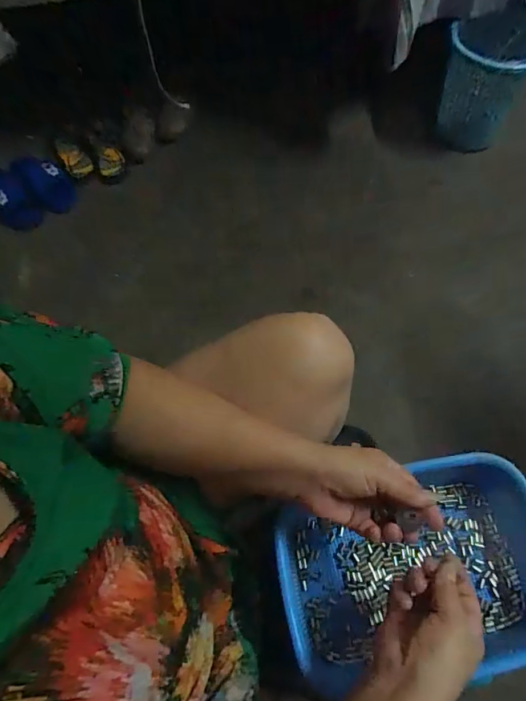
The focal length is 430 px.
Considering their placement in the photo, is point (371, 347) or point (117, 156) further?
point (117, 156)

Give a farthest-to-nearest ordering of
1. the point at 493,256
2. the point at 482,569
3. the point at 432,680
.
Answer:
the point at 493,256 → the point at 482,569 → the point at 432,680

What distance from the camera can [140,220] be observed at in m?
1.327

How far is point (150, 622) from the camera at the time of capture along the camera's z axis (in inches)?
12.99

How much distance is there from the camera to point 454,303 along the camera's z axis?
0.892 m

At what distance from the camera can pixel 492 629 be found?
1.448 feet

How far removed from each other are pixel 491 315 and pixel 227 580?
72.1 cm

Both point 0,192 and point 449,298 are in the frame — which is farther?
point 0,192

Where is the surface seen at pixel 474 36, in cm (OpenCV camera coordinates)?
(49.6, -72.2, 106.3)

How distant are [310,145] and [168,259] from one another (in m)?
0.525

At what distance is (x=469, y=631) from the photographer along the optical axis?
33.0cm

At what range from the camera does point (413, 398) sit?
90.8cm

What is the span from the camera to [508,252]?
0.858 meters

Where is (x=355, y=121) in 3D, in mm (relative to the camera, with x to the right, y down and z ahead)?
(236, -567, 1142)

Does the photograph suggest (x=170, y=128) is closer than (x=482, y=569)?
No

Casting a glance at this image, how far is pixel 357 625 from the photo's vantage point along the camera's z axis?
45.5cm

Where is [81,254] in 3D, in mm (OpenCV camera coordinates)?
(-531, -273, 1339)

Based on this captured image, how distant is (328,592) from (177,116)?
117.1 cm

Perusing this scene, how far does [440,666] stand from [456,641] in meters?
0.026

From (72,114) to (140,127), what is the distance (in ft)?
0.526

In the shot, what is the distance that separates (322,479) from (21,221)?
123.6 centimetres

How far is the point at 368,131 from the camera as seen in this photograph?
115.2 centimetres

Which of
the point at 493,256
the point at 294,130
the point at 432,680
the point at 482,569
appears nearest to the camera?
the point at 432,680
